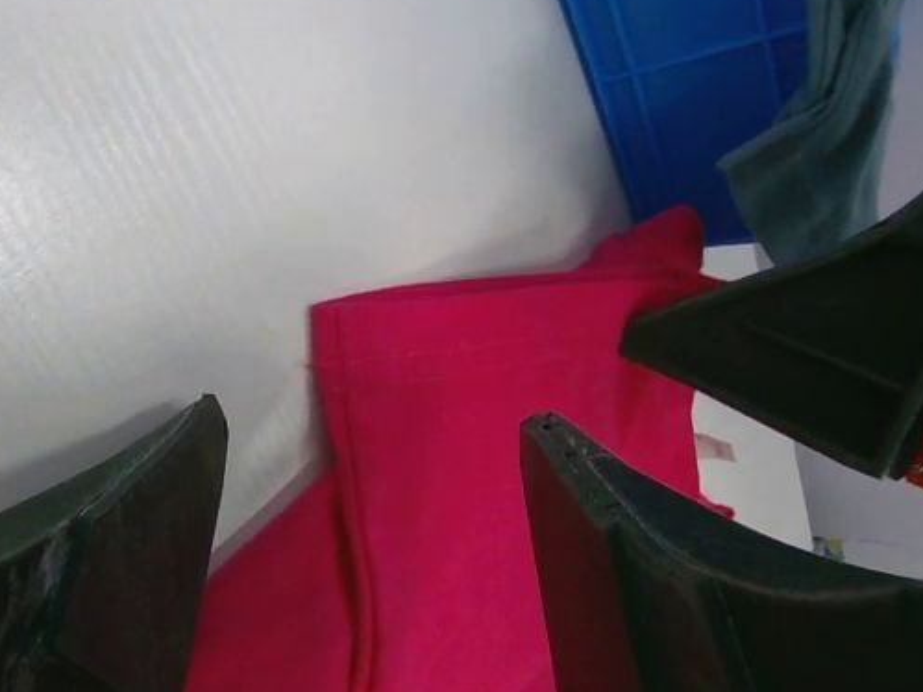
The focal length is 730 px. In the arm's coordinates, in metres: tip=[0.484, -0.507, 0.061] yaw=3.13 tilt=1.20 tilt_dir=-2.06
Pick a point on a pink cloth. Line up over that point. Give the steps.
Pink cloth: at (370, 637)
Going straight down, the gripper lands at: (286, 426)
Gap right in the image ≈ 0.014 m
Gap up in the image ≈ -0.047 m
Image right, in the arm's axes = (cos(yaw), sin(yaw)) = (cos(3.13), sin(3.13)) = (-1.000, 0.012)
Image up, in the arm's axes = (-sin(yaw), cos(yaw)) = (-0.012, -1.000)
Move = gap right × image right + gap up × image up = 0.014 × (-1.000, 0.012) + (-0.047) × (-0.012, -1.000) = (-0.013, 0.047) m
Target = tip + move = (0.484, -0.507) + (-0.013, 0.047) = (0.471, -0.460) m
Distance to move = √((-0.013)² + 0.047²) = 0.049 m
Lined up already (within 0.02 m)? 0.049 ≥ 0.02, so no
